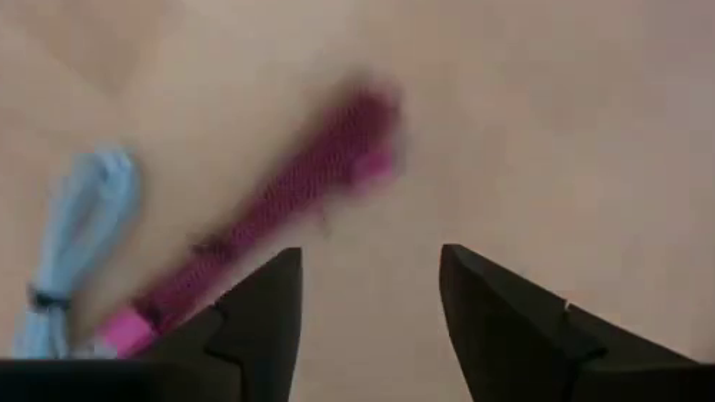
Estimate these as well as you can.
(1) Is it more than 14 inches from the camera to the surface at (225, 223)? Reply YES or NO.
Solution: NO
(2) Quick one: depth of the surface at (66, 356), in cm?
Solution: Depth: 19.2 centimeters.
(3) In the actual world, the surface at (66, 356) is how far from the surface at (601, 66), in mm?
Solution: Roughly 255 millimeters in a straight line.
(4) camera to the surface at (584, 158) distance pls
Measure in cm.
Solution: About 19.7 centimeters.
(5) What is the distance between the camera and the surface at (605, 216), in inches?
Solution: I'd say 8.0 inches.
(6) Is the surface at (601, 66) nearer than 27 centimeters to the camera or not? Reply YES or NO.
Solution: YES
